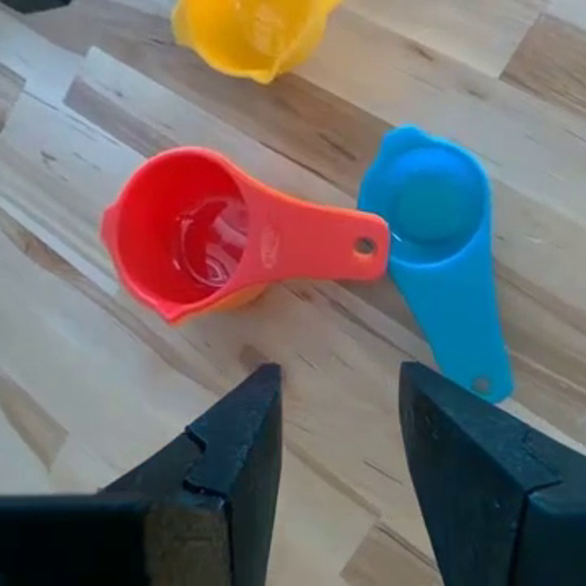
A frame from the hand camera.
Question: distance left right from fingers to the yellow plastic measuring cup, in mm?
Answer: left: 39 mm

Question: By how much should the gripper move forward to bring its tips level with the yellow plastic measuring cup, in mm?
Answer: 248 mm

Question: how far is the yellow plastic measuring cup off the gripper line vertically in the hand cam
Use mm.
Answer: up: 90 mm

